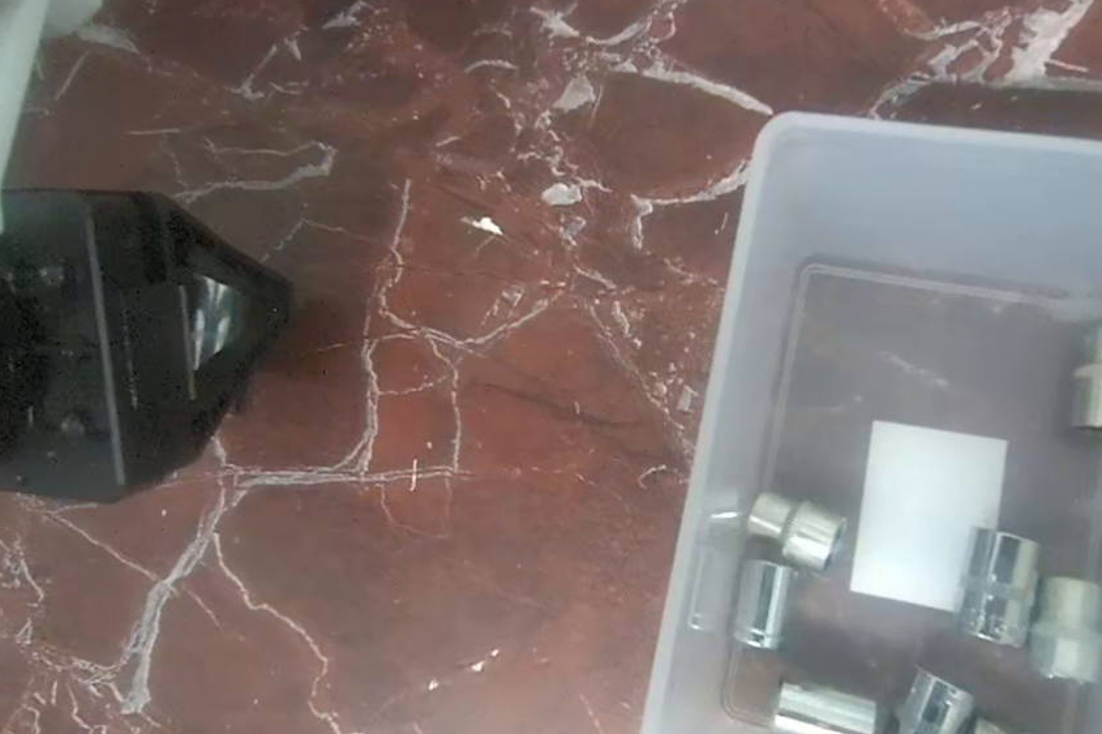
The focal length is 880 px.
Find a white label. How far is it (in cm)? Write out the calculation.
Location: (929, 515)
Endpoints: (860, 507), (988, 527)
Span in the image = sqrt((988 - 860)^2 + (527 - 507)^2) = 130 px
Real span ≈ 3.4 cm
Distance = focal length * real span / span in the image = 880 * 3.4 / 130 = 23.0 cm
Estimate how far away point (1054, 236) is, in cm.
21.6
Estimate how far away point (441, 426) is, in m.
0.284
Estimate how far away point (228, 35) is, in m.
0.326
